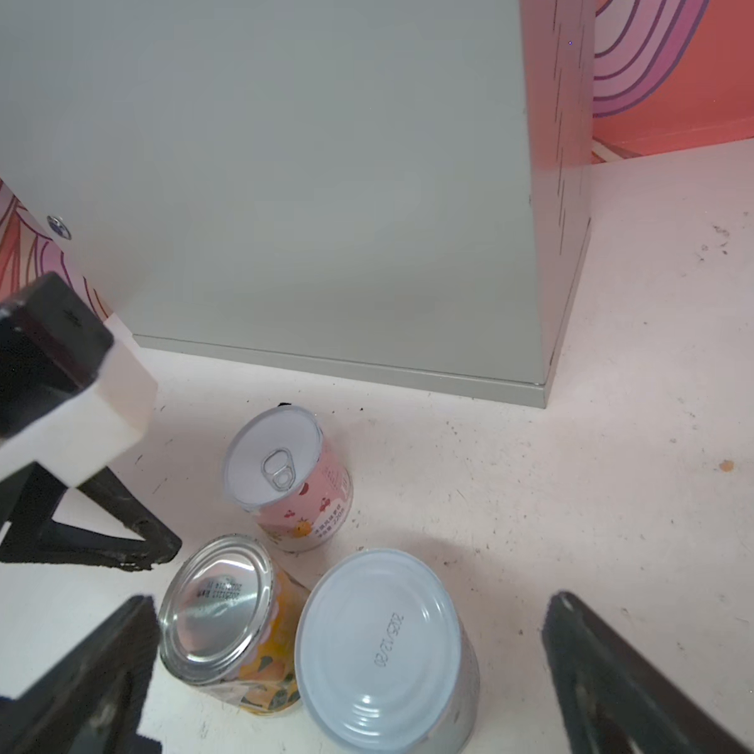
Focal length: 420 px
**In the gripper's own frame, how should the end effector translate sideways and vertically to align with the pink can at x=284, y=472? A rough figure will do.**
Left: 4 cm, then down: 9 cm

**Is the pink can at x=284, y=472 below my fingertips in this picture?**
No

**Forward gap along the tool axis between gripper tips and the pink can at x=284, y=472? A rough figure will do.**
15 cm

